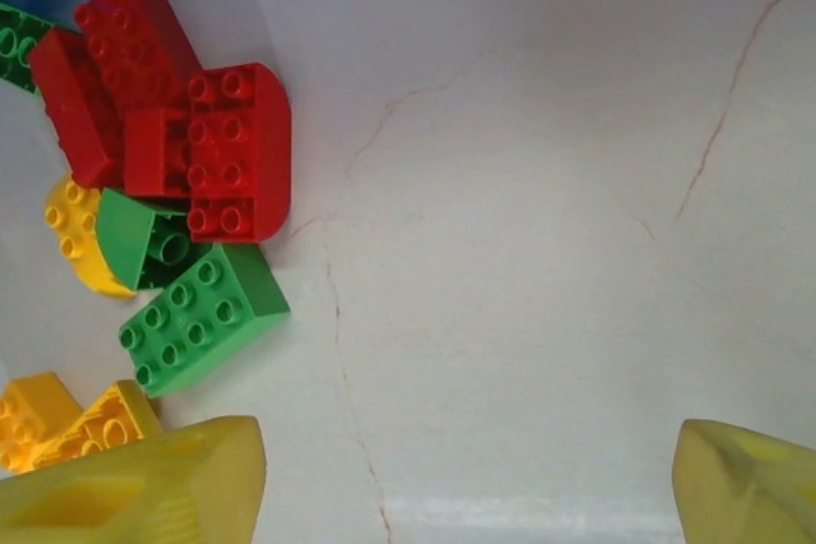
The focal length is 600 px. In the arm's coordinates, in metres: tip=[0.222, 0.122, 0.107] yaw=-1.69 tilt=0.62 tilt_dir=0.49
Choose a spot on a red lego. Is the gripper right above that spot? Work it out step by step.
Red lego: pixel (81, 111)
Going straight down, the gripper lands at: (587, 352)
Offset right in the picture ~ -0.187 m
Offset up in the picture ~ 0.083 m
Picture right, in the arm's axes = (cos(yaw), sin(yaw)) = (cos(-1.69), sin(-1.69)) = (-0.119, -0.993)
Picture up, in the arm's axes = (-sin(yaw), cos(yaw)) = (0.993, -0.119)
Move = offset right * picture right + offset up * picture up = -0.187 * (-0.119, -0.993) + 0.083 * (0.993, -0.119) = (0.105, 0.176) m
Target = tip + move = (0.222, 0.122) + (0.105, 0.176) = (0.327, 0.298) m
Length of the move = sqrt(0.105**2 + 0.176**2) = 0.205 m
Lined up (within 0.02 m)? 0.205 >= 0.02, so no
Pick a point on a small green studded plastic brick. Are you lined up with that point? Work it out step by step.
Small green studded plastic brick: pixel (227, 301)
Going straight down, the gripper lands at: (587, 352)
Offset right in the picture ~ -0.121 m
Offset up in the picture ~ 0.013 m
Picture right, in the arm's axes = (cos(yaw), sin(yaw)) = (cos(-1.69), sin(-1.69)) = (-0.119, -0.993)
Picture up, in the arm's axes = (-sin(yaw), cos(yaw)) = (0.993, -0.119)
Move = offset right * picture right + offset up * picture up = -0.121 * (-0.119, -0.993) + 0.013 * (0.993, -0.119) = (0.027, 0.119) m
Target = tip + move = (0.222, 0.122) + (0.027, 0.119) = (0.249, 0.241) m
Length of the move = sqrt(0.027**2 + 0.119**2) = 0.122 m
Lined up (within 0.02 m)? 0.122 >= 0.02, so no
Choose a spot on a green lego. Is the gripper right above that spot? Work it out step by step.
Green lego: pixel (142, 237)
Going straight down, the gripper lands at: (587, 352)
Offset right in the picture ~ -0.153 m
Offset up in the picture ~ 0.035 m
Picture right, in the arm's axes = (cos(yaw), sin(yaw)) = (cos(-1.69), sin(-1.69)) = (-0.119, -0.993)
Picture up, in the arm's axes = (-sin(yaw), cos(yaw)) = (0.993, -0.119)
Move = offset right * picture right + offset up * picture up = -0.153 * (-0.119, -0.993) + 0.035 * (0.993, -0.119) = (0.053, 0.148) m
Target = tip + move = (0.222, 0.122) + (0.053, 0.148) = (0.275, 0.270) m
Length of the move = sqrt(0.053**2 + 0.148**2) = 0.157 m
Lined up (within 0.02 m)? 0.157 >= 0.02, so no
